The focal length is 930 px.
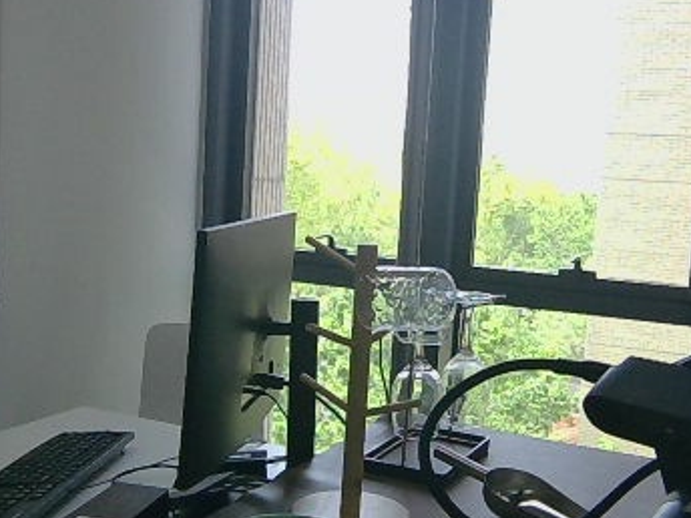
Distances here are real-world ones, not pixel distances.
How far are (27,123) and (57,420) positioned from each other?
2.921 feet

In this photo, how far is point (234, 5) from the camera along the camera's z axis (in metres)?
3.070

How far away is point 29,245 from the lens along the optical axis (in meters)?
2.437

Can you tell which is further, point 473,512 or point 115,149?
point 115,149

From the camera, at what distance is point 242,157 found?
3121 mm

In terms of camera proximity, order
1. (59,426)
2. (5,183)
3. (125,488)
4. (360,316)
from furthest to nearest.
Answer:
(5,183)
(59,426)
(125,488)
(360,316)

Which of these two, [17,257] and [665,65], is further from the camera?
[665,65]

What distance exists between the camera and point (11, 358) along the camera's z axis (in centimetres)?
242.3

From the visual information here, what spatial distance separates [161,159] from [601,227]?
135.3cm

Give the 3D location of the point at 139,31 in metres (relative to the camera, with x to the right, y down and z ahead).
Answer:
(-0.597, -0.663, 2.746)

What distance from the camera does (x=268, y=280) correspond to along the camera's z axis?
1361 mm

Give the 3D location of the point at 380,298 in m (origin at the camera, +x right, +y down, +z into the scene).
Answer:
(0.041, 0.046, 1.088)

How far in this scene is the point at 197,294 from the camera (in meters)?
1.098

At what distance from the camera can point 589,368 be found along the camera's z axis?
16.92 inches

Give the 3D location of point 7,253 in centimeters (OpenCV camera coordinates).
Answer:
(-84.3, -1.2, 236.5)

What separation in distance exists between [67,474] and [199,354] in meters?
0.469

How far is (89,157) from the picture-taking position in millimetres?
2608

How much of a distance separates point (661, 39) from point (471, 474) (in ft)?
5.722

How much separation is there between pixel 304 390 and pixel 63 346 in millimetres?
1446

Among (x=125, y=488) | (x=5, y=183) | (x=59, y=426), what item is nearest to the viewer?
(x=125, y=488)

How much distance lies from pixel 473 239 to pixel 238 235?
1.740 m

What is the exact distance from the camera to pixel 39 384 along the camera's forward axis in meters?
2.529

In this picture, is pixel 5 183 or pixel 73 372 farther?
pixel 73 372
